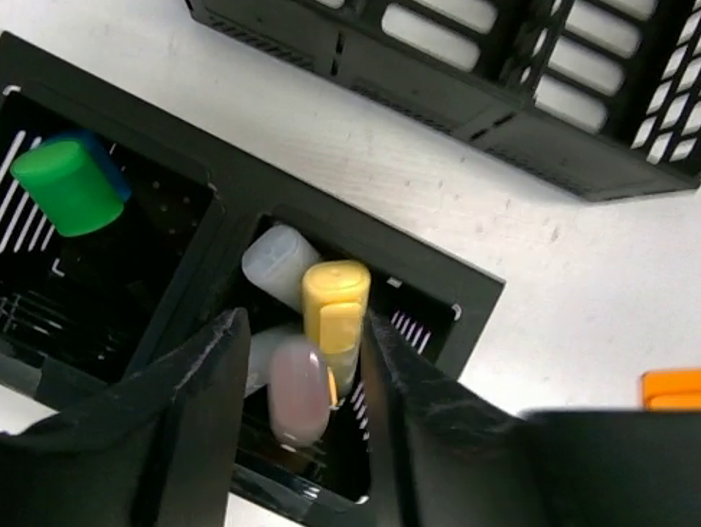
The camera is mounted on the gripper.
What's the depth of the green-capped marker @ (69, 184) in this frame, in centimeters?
approx. 19.5 cm
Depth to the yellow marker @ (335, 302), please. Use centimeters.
approx. 19.3 cm
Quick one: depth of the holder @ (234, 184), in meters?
approx. 0.187 m
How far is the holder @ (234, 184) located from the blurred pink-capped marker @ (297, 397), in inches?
approx. 3.0 in
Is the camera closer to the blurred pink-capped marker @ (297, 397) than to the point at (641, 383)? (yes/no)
yes
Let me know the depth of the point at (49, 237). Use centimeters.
approx. 26.4 cm
